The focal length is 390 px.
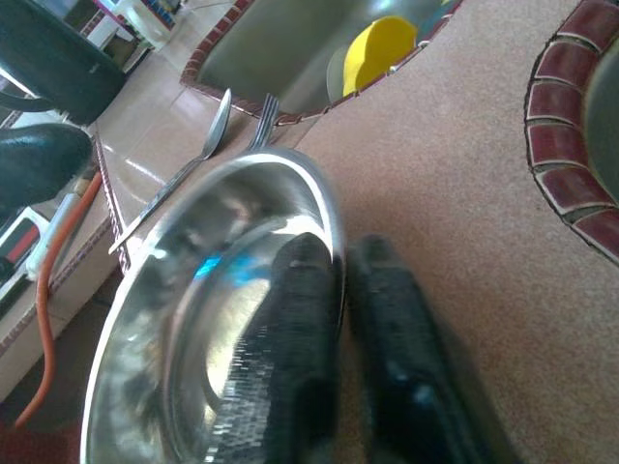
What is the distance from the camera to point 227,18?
0.523 metres

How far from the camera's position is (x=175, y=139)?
36.5 centimetres

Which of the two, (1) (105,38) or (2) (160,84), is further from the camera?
(1) (105,38)

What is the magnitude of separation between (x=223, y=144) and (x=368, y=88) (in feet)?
0.396

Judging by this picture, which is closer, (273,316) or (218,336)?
(273,316)

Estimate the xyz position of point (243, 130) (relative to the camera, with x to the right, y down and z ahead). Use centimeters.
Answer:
(-4.7, -6.9, 27.7)

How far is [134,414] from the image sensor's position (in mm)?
161

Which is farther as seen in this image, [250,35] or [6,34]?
[6,34]

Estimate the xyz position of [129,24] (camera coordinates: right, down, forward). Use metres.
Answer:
(-0.310, -0.349, 0.667)

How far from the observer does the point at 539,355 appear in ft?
0.307

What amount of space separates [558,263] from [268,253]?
0.108m

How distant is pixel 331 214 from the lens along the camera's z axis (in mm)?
115

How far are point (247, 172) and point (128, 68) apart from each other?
30.56 inches

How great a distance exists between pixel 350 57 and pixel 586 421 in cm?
36.3

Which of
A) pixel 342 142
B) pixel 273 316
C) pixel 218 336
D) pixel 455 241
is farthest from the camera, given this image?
pixel 342 142

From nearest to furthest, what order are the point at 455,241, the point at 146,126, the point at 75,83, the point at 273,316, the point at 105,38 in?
the point at 273,316 → the point at 455,241 → the point at 146,126 → the point at 75,83 → the point at 105,38

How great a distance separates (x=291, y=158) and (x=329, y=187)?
0.081 ft

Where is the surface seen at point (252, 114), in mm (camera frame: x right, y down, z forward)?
(-41, -82, 283)

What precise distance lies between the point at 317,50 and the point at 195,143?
33.3 cm

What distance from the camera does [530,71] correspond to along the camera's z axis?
0.467 ft

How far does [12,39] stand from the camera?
2.105 ft

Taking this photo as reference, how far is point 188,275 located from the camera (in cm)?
18.8

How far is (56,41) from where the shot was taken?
26.45 inches
